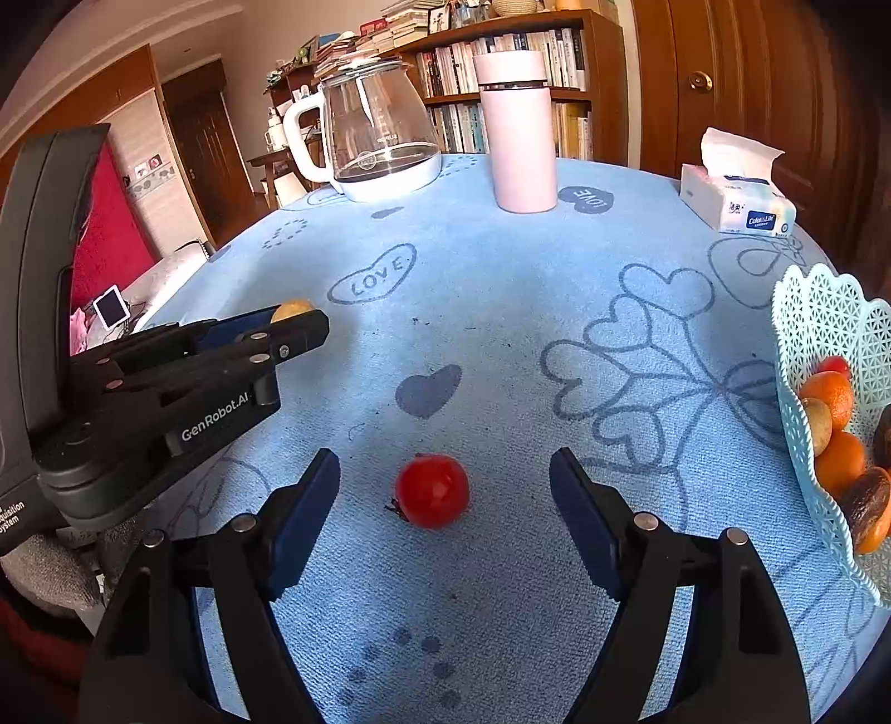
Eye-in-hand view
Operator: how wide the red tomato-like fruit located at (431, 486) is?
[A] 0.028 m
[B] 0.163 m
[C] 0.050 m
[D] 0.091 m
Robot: [A]
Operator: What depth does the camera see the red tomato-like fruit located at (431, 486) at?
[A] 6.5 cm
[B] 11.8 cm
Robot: [B]
